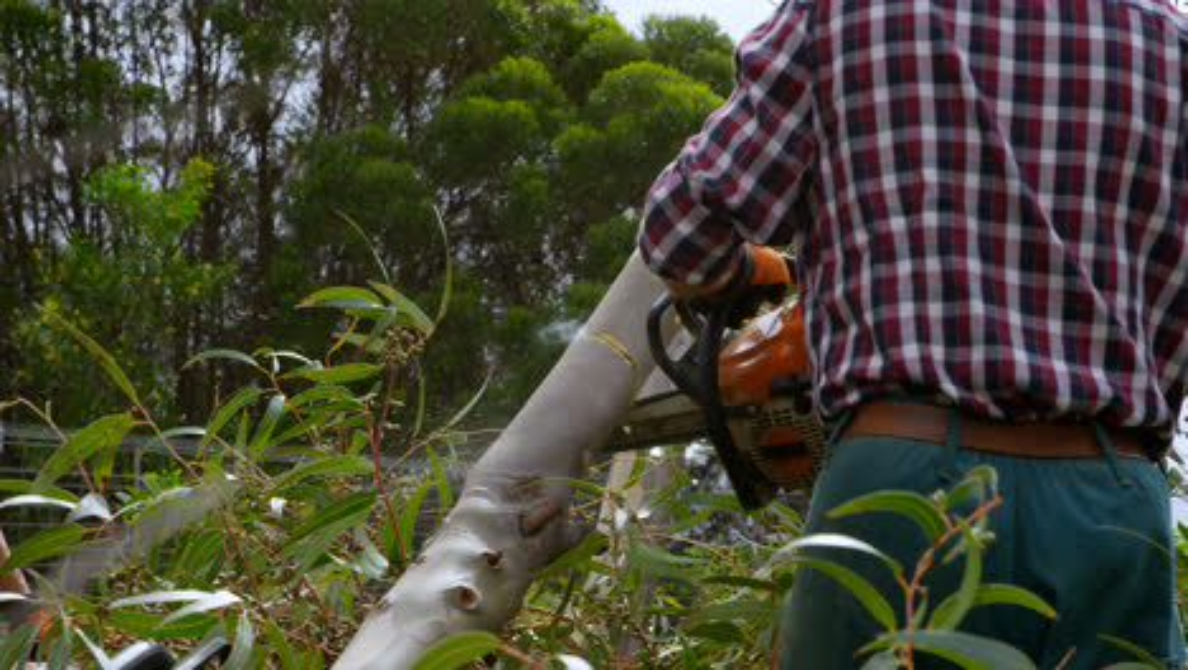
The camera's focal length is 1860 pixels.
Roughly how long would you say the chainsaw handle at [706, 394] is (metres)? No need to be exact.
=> around 0.3 m
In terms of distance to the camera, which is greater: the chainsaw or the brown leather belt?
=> I'd go with the chainsaw.
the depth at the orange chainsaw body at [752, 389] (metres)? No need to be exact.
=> 2.2 m, roughly.
